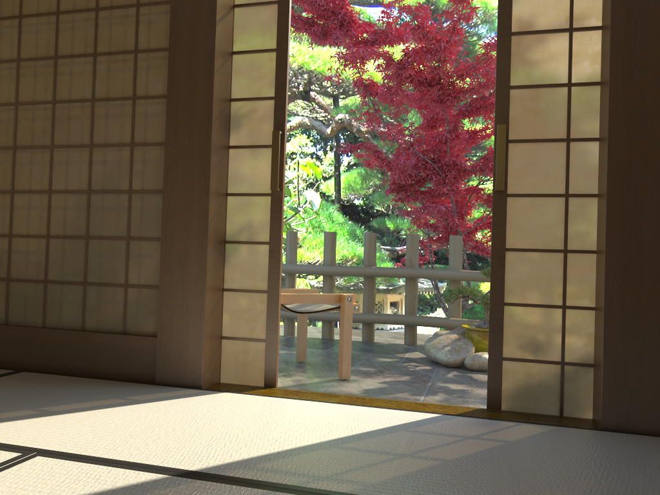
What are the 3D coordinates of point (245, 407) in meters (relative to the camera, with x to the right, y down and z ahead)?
(-0.36, 0.69, 2.45)

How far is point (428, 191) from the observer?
5.95 meters

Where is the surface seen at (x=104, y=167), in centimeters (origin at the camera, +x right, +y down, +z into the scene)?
(-121, -43, 308)

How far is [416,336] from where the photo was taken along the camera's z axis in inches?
208

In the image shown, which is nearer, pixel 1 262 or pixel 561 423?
pixel 561 423

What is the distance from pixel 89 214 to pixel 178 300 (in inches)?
29.6

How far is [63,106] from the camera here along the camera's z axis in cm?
316

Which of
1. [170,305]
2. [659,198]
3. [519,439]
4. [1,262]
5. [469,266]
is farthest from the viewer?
[469,266]

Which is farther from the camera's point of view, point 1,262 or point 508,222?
point 1,262

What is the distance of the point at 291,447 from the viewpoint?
1.95 m

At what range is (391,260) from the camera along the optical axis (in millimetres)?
8876

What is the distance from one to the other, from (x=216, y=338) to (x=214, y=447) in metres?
1.04

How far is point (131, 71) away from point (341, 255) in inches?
240

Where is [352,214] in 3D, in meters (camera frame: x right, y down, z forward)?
(0.35, -0.52, 8.93)

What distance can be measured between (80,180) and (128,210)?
35cm

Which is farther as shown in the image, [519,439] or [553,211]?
[553,211]

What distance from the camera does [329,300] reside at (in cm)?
362

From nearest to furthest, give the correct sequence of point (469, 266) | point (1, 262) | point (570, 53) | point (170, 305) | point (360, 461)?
point (360, 461), point (570, 53), point (170, 305), point (1, 262), point (469, 266)

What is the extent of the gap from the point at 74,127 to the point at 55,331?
1.12 meters

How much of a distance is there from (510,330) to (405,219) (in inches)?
249

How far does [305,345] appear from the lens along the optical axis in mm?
4181

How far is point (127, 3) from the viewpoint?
308 cm

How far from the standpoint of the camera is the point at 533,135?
103 inches
